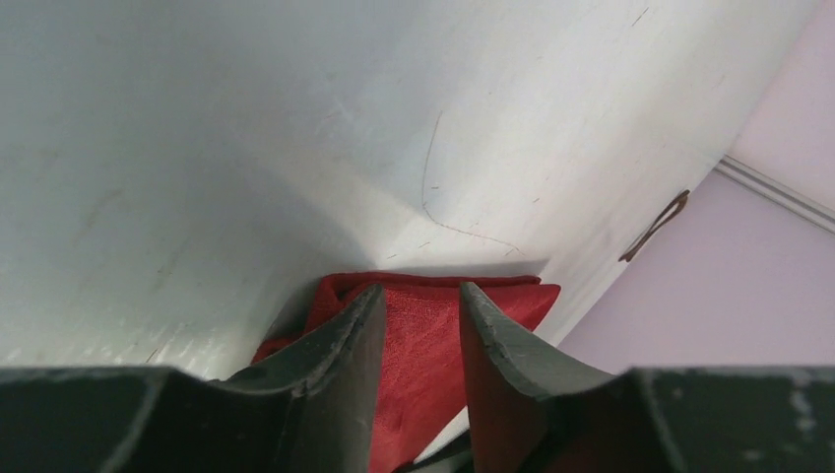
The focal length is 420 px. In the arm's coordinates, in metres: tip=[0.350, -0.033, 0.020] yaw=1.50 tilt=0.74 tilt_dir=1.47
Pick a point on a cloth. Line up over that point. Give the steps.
Cloth: at (421, 399)
Going straight down, the gripper lands at: (392, 267)
Offset right in the image ≈ 0.009 m
Offset up in the image ≈ -0.158 m
Image right, in the arm's axes = (cos(yaw), sin(yaw)) = (cos(1.50), sin(1.50)) = (0.071, 0.997)
Image up, in the arm's axes = (-sin(yaw), cos(yaw)) = (-0.997, 0.071)
Move = offset right × image right + offset up × image up = 0.009 × (0.071, 0.997) + (-0.158) × (-0.997, 0.071) = (0.158, -0.002) m
New position = tip + move = (0.350, -0.033) + (0.158, -0.002) = (0.508, -0.035) m
Length of the move = √(0.158² + (-0.002)²) = 0.158 m
Lined up before moving (within 0.02 m)? 0.158 ≥ 0.02, so no
